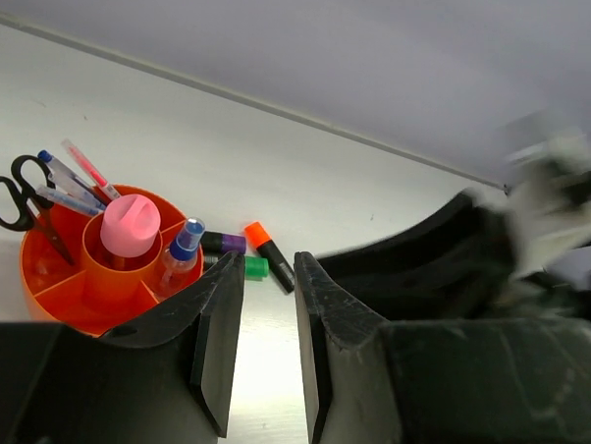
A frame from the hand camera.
Counting only the direction the gripper points, the purple highlighter seen at (215, 242) is ahead of the jaw tips by 19cm.
The orange holder seen at (88, 296) lies roughly 25cm from the fingertips.
In the pointing direction, the distance still to close between the jaws and the small scissors seen at (27, 222) is 11cm.
Distance from the fingertips to the blue-capped bottle seen at (178, 259): 21cm.
